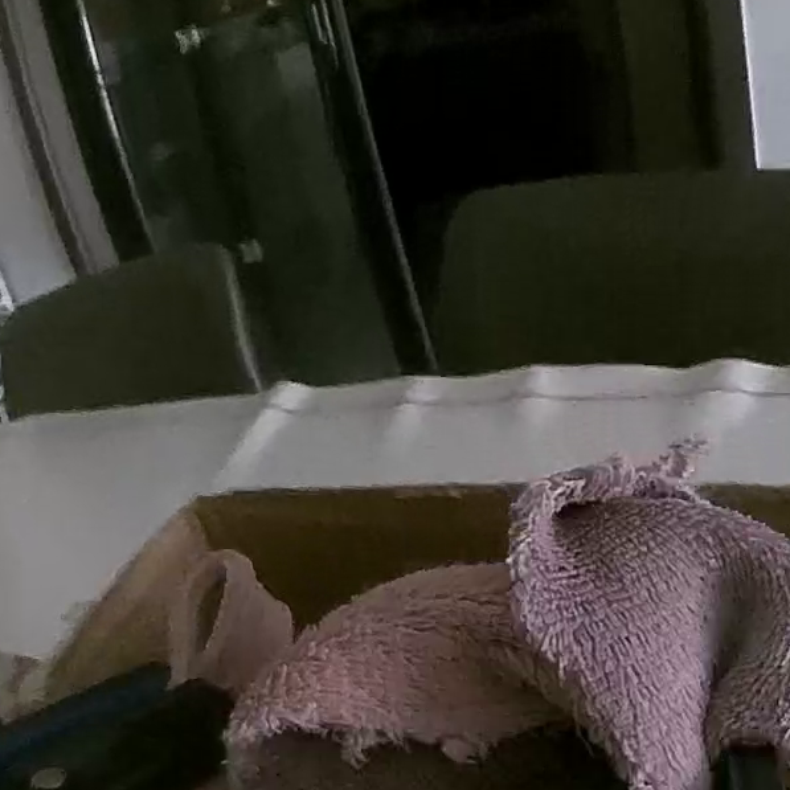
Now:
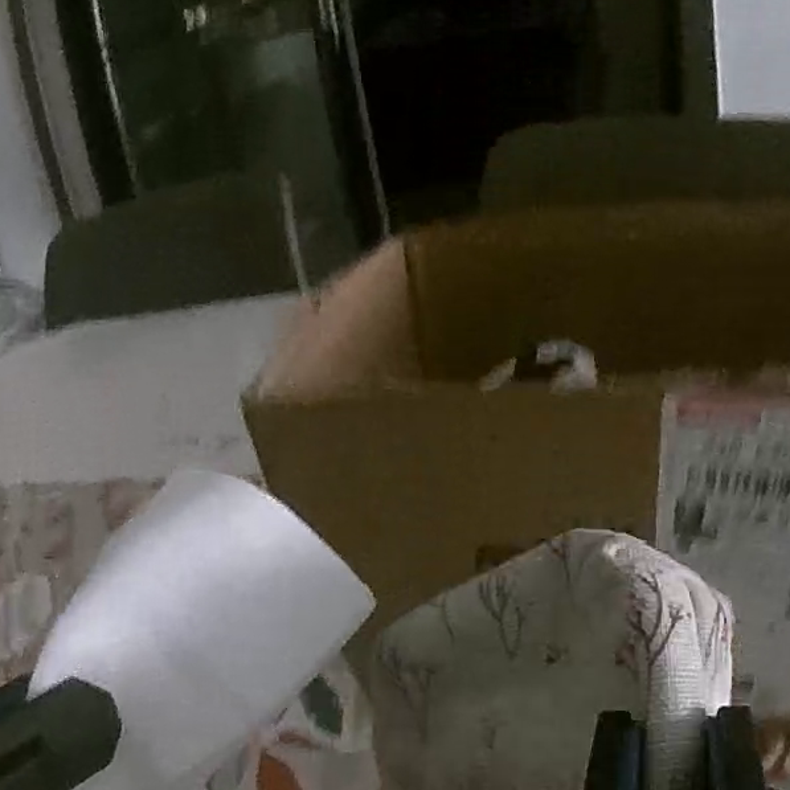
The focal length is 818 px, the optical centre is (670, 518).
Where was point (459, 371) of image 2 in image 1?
hidden
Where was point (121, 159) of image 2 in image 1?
[124, 185]
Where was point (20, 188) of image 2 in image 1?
[25, 218]
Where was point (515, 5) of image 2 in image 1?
[526, 12]
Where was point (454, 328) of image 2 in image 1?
hidden
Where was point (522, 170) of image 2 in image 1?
[485, 246]
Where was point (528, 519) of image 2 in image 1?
out of view
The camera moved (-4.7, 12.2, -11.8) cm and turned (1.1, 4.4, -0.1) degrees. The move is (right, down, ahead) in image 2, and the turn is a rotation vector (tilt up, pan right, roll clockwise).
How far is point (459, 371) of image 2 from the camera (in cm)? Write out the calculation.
In image 1: hidden, so can't triangulate
Estimated depth ≈ 36.3 cm
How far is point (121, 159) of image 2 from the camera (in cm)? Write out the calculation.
In image 1: (124, 185)
Lens distortion: too large to triangulate
Estimated depth ≈ 147.7 cm
